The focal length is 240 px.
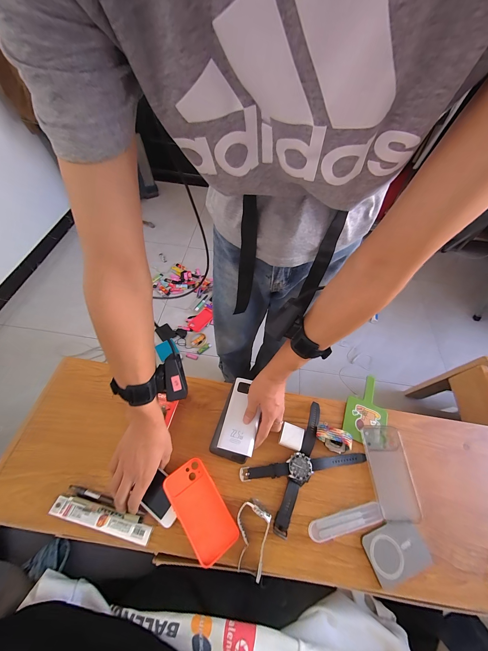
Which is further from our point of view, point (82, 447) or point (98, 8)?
point (82, 447)

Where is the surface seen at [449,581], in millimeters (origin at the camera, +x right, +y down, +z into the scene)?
(334, 415, 391)

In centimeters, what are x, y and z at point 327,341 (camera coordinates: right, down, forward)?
(12.3, 2.4, 35.5)

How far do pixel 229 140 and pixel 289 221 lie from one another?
7.30 inches

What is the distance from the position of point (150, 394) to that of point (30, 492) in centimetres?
32.7

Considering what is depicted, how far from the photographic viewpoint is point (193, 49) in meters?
0.17

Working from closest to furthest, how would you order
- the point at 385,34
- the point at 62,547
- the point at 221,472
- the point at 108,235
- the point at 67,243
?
1. the point at 385,34
2. the point at 108,235
3. the point at 221,472
4. the point at 62,547
5. the point at 67,243

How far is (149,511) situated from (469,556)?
552 millimetres

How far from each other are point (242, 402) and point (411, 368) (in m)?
1.23

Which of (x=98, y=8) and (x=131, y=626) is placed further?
(x=131, y=626)

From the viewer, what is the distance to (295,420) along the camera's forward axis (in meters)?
0.51

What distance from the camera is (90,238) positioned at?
0.24 meters

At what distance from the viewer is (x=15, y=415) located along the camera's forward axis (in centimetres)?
116.2

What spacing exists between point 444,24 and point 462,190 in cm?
10.5

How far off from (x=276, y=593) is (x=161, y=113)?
27.92 inches

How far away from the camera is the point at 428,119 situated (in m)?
0.18

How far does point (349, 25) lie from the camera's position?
0.14 metres

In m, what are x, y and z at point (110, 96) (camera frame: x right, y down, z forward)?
(-0.100, -0.171, 0.181)

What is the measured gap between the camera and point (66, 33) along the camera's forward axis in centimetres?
15.1

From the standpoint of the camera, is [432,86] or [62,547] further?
[62,547]

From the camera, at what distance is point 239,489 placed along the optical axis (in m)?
0.45

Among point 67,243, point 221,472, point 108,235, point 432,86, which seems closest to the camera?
point 432,86

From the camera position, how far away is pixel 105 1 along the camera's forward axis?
0.14 m
